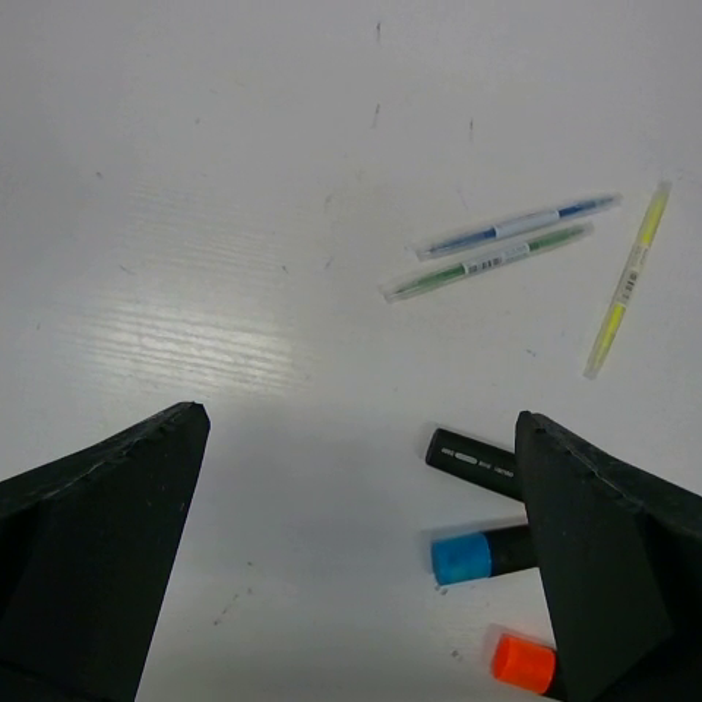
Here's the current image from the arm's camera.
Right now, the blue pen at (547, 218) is 288 millimeters from the gripper tips.
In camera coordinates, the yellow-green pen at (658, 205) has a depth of 408 millimeters.
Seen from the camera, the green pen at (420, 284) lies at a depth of 365 millimeters.
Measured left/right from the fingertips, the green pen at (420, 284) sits 30 millimeters to the right.
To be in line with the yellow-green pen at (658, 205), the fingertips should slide 203 millimeters to the right.
